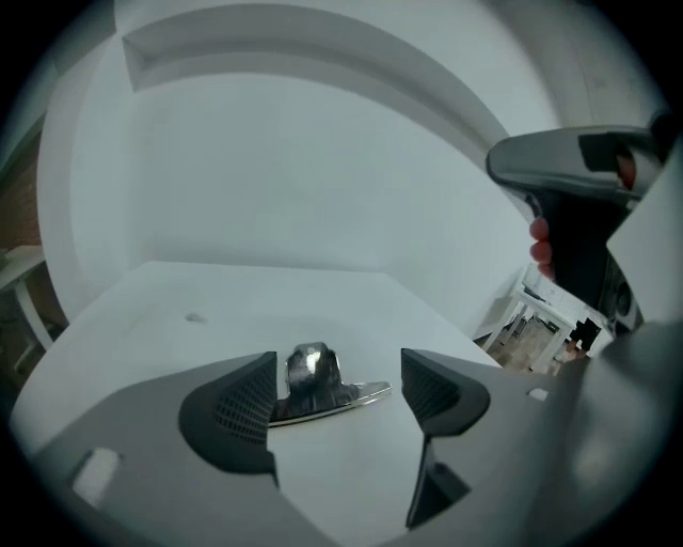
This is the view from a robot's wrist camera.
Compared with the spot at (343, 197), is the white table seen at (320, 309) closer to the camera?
yep
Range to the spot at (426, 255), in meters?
0.611 meters
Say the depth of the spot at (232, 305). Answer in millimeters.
277 millimeters
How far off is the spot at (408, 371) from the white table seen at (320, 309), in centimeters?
26.5 centimeters
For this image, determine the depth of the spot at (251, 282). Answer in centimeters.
36.1 centimeters
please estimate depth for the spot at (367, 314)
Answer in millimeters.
340 millimeters
